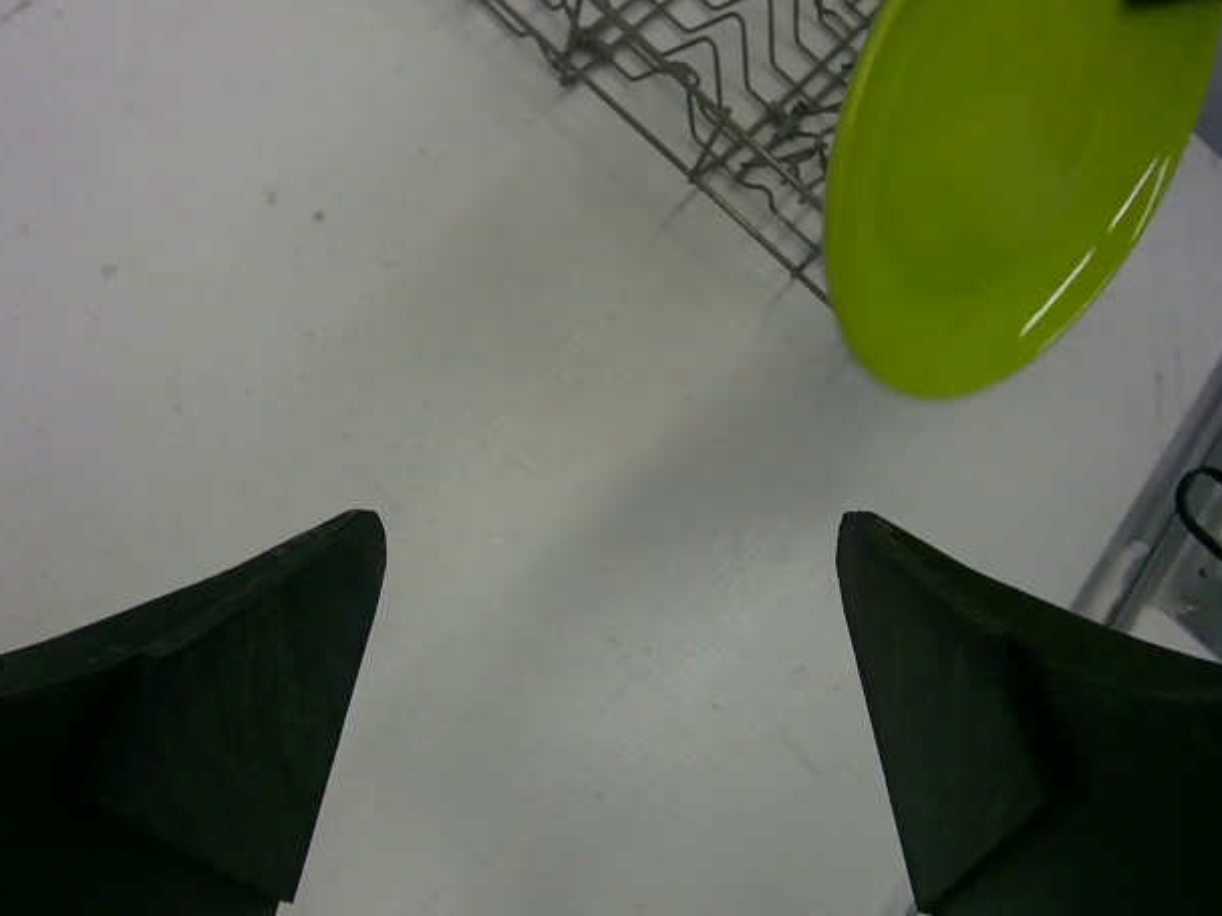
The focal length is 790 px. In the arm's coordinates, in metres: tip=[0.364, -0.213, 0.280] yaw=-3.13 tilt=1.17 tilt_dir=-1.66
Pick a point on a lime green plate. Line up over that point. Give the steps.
Lime green plate: at (1019, 111)
Going straight down, the gripper lands at: (507, 613)
Error right in the image: about 0.131 m
Error up in the image: about 0.135 m
Image right, in the arm's axes = (cos(yaw), sin(yaw)) = (cos(-3.13), sin(-3.13)) = (-1.000, -0.012)
Image up, in the arm's axes = (-sin(yaw), cos(yaw)) = (0.012, -1.000)
Move = error right * image right + error up * image up = 0.131 * (-1.000, -0.012) + 0.135 * (0.012, -1.000) = (-0.129, -0.137) m
Goal = tip + move = (0.364, -0.213) + (-0.129, -0.137) = (0.235, -0.350) m
Length of the move = sqrt((-0.129)^2 + (-0.137)^2) = 0.188 m
Already lined up (within 0.02 m)? 0.188 >= 0.02, so no
